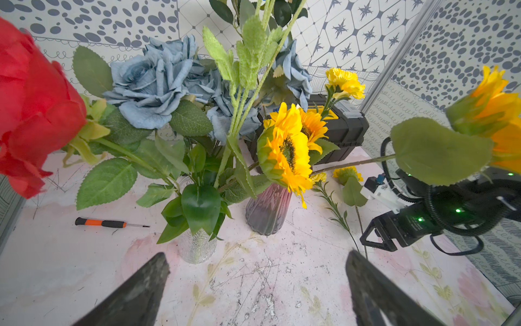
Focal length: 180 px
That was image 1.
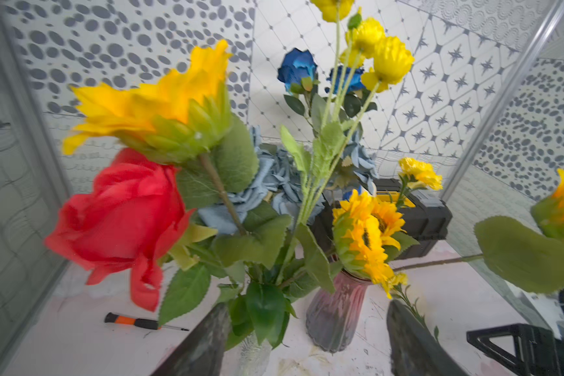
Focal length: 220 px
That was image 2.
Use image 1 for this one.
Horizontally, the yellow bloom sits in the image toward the right.
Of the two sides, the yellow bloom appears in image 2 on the right.
